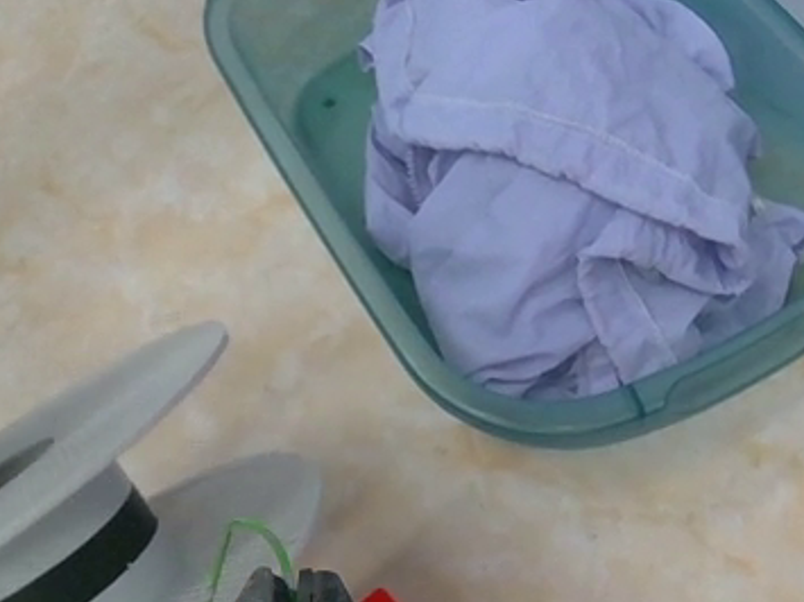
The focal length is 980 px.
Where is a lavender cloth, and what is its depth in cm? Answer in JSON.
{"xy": [583, 234], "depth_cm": 47.0}
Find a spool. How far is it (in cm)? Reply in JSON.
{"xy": [62, 569], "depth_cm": 32.2}
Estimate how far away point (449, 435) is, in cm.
50.9
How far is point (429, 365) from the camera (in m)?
0.434
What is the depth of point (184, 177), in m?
0.605
